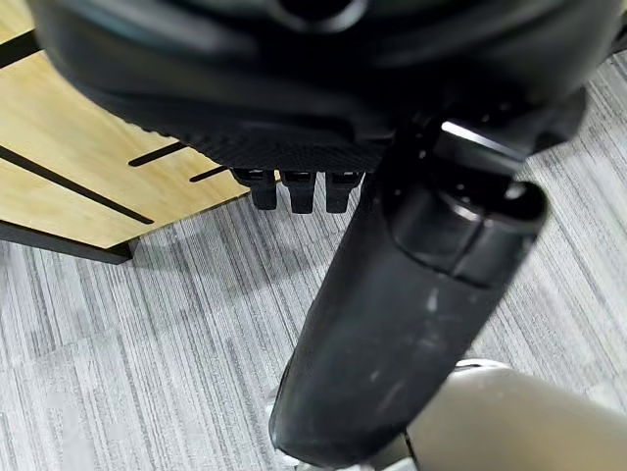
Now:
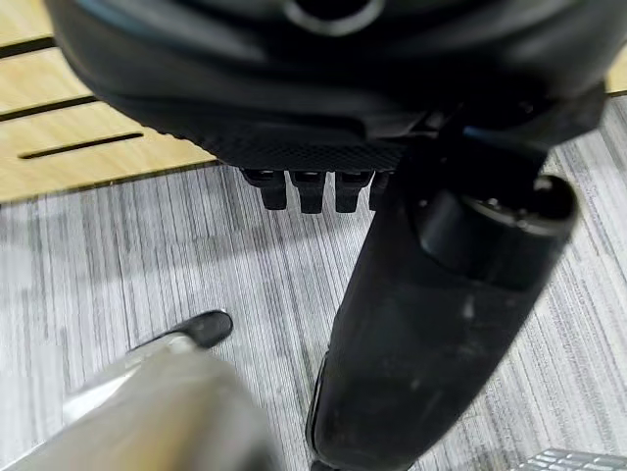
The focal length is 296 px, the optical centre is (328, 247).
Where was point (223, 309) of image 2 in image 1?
hidden
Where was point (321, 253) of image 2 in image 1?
hidden
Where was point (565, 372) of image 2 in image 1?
out of view
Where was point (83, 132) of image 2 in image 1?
hidden
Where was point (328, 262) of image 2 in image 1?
hidden
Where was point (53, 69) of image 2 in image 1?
hidden
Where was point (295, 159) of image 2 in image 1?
on the gripper
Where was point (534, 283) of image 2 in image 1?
on the gripper
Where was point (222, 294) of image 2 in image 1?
hidden
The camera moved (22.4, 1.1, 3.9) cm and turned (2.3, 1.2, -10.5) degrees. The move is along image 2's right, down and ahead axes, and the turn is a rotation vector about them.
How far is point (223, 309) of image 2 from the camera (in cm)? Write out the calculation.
Match in image 1: hidden, so can't triangulate
Estimated depth ≈ 58.7 cm
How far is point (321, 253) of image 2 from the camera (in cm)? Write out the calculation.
Match in image 1: hidden, so can't triangulate
Estimated depth ≈ 62.3 cm
